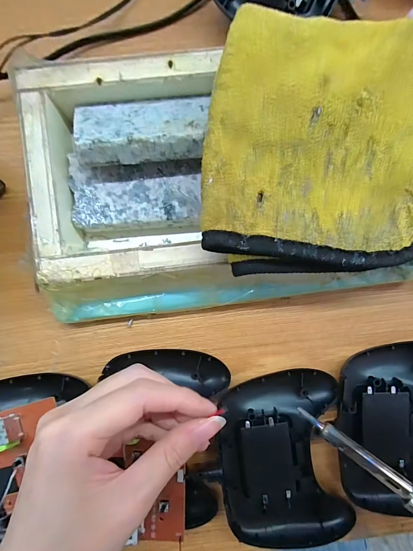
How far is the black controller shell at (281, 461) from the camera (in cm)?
22.1
